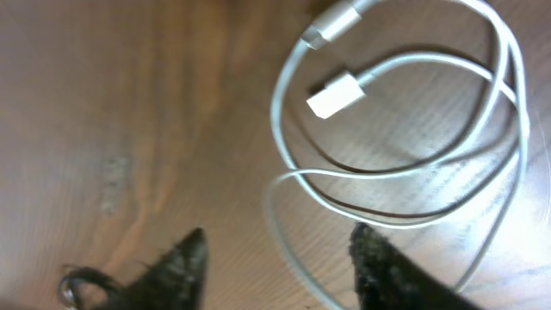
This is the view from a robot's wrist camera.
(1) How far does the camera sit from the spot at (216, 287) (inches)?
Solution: 10.9 inches
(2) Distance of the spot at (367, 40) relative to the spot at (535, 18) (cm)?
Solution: 6.5 centimeters
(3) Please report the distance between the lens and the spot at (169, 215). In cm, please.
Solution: 23.9 centimeters
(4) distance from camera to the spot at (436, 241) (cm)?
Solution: 18.1 centimeters
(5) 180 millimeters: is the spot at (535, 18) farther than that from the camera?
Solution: nope
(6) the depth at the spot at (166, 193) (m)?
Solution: 0.225 meters
